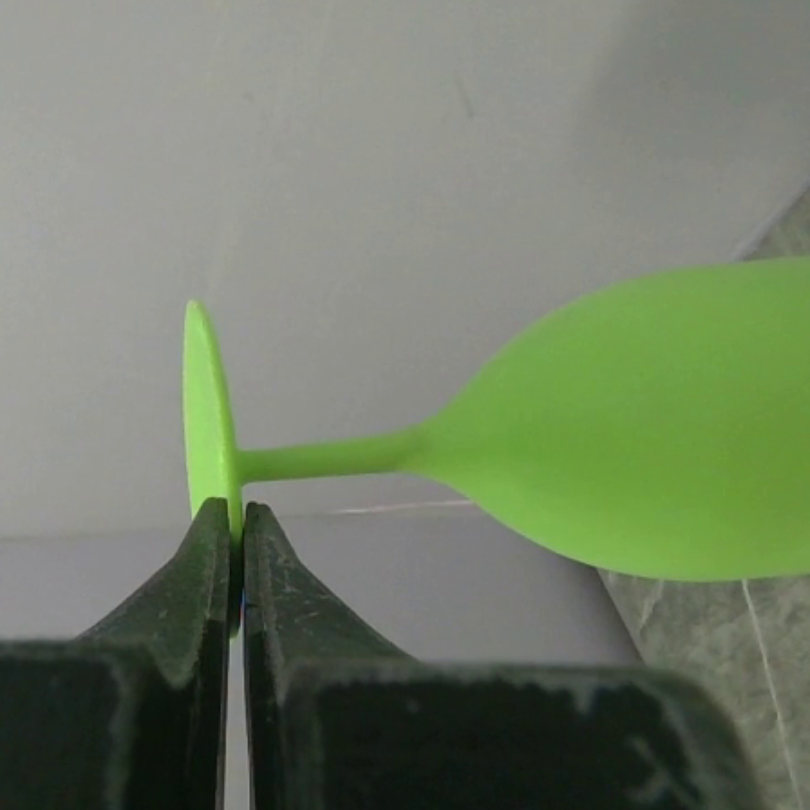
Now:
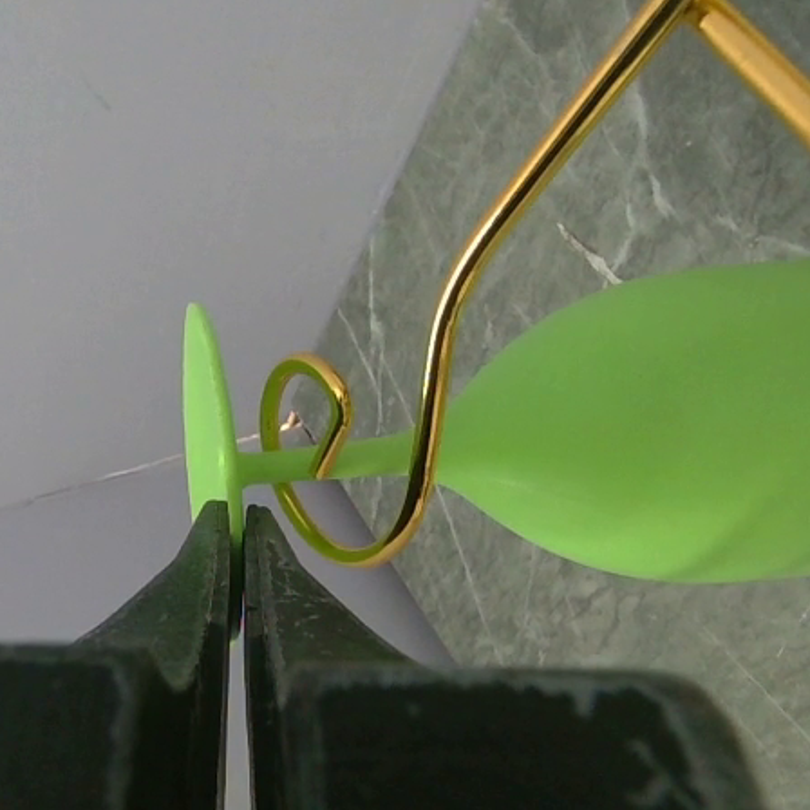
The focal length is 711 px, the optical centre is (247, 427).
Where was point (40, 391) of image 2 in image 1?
[306, 410]
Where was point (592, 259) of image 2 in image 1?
out of view
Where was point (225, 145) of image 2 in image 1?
[581, 170]
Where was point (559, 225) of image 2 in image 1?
out of view
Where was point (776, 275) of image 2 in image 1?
moved
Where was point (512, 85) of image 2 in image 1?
out of view
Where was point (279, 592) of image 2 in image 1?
on the gripper
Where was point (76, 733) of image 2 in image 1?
on the gripper
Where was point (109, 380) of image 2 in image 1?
[376, 411]
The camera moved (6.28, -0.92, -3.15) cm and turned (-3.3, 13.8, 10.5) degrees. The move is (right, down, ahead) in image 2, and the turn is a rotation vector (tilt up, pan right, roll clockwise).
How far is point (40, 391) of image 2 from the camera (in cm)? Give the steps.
In image 1: (306, 410)
Lens distortion: small
Without the rotation = (306, 410) rotated by (3.3, -13.8, -10.5) degrees = (127, 374)
Parallax in x = 127 - 40 = 87 px
Pixels from centre = 127 - 247 = -120 px
Depth = (focal length × move right - pixels from centre × move ahead) / parallax = (711 × 6.28 - (-120) × (-3.15)) / 87 = (4465.08 - 378) / 87 = 4087.08 / 87 = 47.0 cm
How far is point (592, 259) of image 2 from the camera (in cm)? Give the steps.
In image 1: out of view, so can't triangulate
Depth ≈ 36.2 cm
